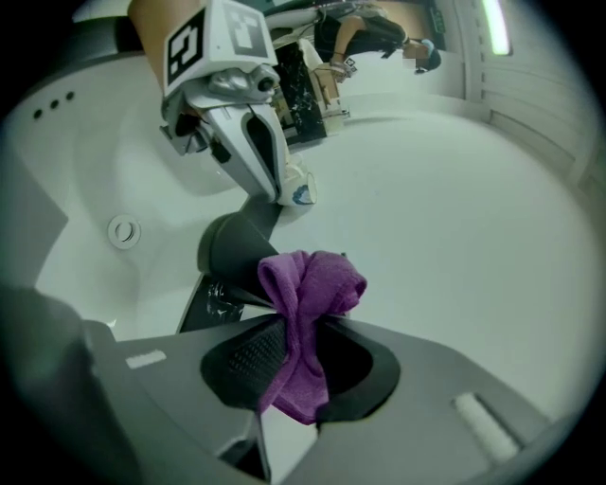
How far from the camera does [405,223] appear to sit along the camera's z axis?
243 mm

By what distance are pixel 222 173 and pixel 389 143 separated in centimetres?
64.8

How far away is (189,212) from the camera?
228 millimetres

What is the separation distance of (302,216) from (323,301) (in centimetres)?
26.7

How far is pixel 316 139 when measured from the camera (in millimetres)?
714

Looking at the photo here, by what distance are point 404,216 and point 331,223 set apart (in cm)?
15.3

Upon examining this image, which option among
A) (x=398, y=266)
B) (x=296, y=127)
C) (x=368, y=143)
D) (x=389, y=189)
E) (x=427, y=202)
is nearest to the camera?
(x=398, y=266)

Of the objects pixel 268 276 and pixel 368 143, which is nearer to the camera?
pixel 268 276

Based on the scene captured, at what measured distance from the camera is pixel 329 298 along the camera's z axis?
0.093 m

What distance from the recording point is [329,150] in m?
0.563

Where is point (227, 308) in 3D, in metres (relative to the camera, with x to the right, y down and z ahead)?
(-0.116, 0.101, 0.191)

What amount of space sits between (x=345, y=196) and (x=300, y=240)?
0.162 metres

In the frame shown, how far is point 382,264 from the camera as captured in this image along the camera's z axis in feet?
0.695

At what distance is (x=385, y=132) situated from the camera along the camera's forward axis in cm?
59.5

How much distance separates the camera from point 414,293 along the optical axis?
16.8 cm

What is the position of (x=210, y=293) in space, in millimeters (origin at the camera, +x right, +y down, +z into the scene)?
(-126, 70, 168)

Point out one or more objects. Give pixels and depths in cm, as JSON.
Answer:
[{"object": "cloth", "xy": [308, 283], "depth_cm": 10.0}, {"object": "faucet", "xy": [233, 249], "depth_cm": 7.3}]

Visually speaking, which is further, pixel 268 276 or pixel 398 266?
pixel 398 266
